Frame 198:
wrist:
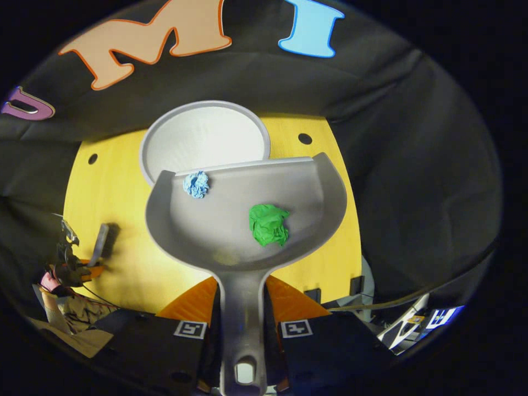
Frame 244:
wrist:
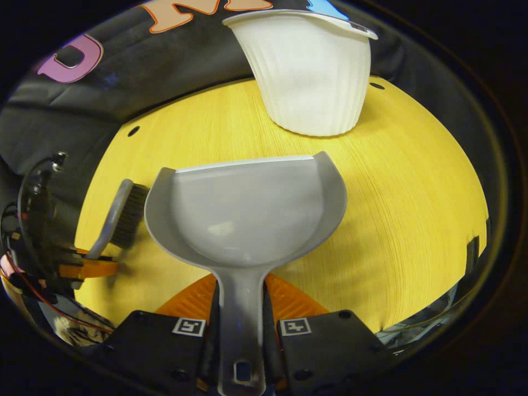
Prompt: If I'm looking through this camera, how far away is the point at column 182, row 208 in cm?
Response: Approximately 17.0 cm.

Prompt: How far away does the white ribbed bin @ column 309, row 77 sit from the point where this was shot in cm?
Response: Approximately 16.4 cm.

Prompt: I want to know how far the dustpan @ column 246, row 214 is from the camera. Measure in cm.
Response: Approximately 16.7 cm.

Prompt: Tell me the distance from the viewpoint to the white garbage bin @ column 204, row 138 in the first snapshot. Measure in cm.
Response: Approximately 32.1 cm.

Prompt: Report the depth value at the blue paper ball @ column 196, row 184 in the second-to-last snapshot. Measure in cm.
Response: Approximately 18.2 cm.

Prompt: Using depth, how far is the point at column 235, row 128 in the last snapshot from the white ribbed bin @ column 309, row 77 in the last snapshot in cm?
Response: Approximately 19.5 cm.

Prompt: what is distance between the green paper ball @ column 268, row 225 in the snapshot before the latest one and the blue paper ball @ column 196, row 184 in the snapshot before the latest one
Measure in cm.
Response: Approximately 9.4 cm.

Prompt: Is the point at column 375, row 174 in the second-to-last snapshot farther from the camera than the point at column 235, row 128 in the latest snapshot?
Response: Yes.

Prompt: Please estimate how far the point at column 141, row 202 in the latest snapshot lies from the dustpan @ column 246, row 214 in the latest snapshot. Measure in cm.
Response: Approximately 22.3 cm.

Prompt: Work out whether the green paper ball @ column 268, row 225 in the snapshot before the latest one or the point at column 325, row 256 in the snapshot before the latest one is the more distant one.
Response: The point at column 325, row 256 in the snapshot before the latest one.

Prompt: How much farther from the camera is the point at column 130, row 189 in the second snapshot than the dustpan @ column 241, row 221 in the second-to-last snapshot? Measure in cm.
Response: 6.0 cm.

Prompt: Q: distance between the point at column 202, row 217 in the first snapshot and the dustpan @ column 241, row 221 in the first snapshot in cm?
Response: Approximately 3.8 cm.

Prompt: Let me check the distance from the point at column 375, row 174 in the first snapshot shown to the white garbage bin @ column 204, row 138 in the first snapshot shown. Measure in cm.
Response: Approximately 80.1 cm.

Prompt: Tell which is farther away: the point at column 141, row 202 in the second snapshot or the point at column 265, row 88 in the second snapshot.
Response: The point at column 141, row 202 in the second snapshot.

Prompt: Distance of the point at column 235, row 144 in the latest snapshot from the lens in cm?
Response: Approximately 29.6 cm.

